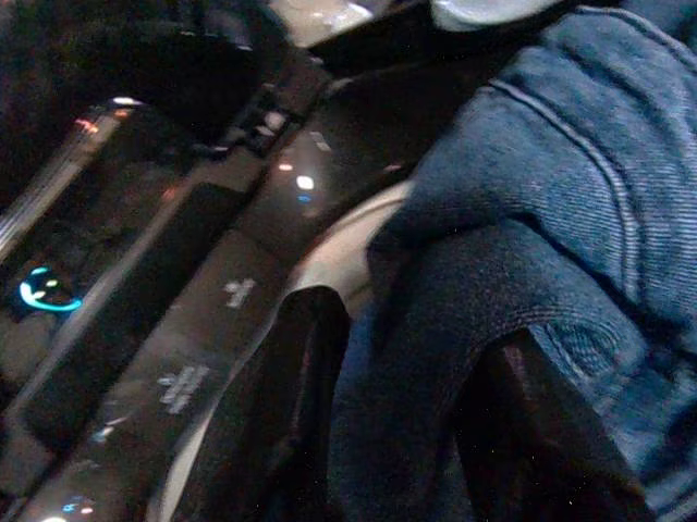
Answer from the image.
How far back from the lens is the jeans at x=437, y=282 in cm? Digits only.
9.0
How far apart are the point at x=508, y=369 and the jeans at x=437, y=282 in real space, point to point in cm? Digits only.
2.7
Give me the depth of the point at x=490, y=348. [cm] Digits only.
7.0
